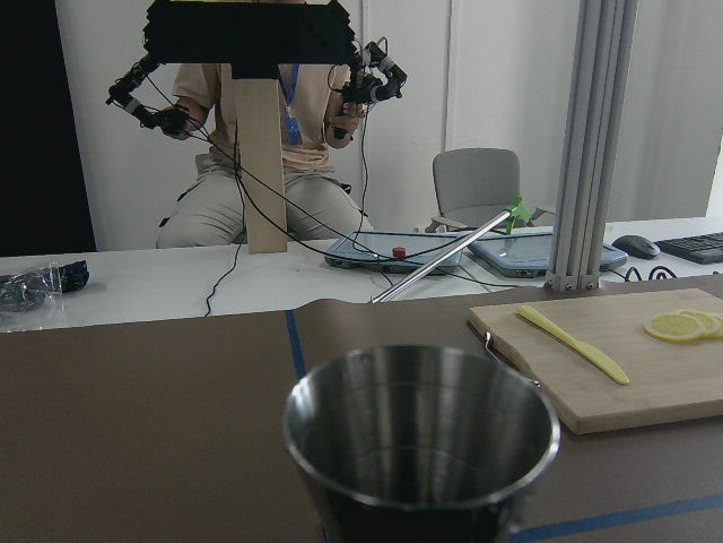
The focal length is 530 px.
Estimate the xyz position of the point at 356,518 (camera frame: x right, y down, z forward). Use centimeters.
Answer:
(-0.2, 9.5, 20.5)

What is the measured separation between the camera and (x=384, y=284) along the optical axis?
1065 mm

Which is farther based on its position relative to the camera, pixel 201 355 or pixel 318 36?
pixel 318 36

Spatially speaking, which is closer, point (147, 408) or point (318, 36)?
point (147, 408)

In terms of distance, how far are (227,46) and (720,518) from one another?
112.6 cm

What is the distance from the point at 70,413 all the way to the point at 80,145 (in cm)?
212.4

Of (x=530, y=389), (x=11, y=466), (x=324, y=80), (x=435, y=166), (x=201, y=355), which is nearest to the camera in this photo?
(x=530, y=389)

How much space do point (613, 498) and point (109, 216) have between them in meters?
2.429

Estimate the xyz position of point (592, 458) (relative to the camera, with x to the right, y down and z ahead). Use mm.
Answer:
(178, 142, 406)

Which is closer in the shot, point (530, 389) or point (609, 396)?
point (530, 389)

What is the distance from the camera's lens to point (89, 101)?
220.1 centimetres

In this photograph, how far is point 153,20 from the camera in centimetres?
107.2

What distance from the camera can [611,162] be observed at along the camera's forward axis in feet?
2.216

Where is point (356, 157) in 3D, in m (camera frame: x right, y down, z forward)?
(-0.028, -0.572, 2.576)

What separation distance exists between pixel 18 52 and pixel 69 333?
194.1 cm

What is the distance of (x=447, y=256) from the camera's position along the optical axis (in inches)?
42.61

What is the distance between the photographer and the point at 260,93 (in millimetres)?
1157

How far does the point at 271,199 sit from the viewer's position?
48.45 inches

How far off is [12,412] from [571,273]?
25.96 inches

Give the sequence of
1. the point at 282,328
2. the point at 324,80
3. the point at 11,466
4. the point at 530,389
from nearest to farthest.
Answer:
the point at 530,389, the point at 11,466, the point at 282,328, the point at 324,80

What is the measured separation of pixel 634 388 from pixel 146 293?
2.849 feet

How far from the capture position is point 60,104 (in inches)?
83.16

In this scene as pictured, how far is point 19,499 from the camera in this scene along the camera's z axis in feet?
1.206
